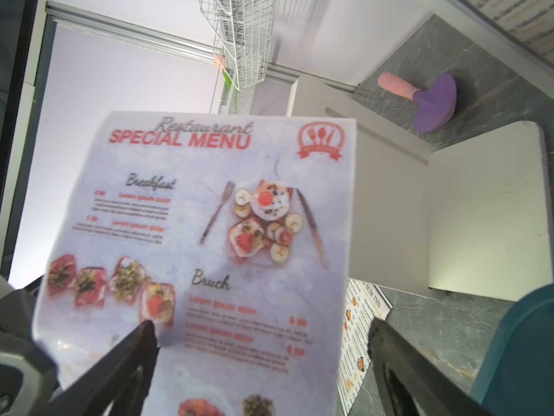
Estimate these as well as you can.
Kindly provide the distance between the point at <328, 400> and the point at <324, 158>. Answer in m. Approximately 0.082 m
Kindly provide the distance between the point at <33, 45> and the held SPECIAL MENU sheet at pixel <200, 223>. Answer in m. Approximately 2.292 m
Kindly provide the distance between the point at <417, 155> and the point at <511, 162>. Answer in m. Approximately 0.077 m
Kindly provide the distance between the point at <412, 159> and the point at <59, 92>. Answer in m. Approximately 0.974 m
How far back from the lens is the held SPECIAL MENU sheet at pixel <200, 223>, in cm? Approximately 10.0 cm
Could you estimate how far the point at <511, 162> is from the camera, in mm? Approximately 230 mm
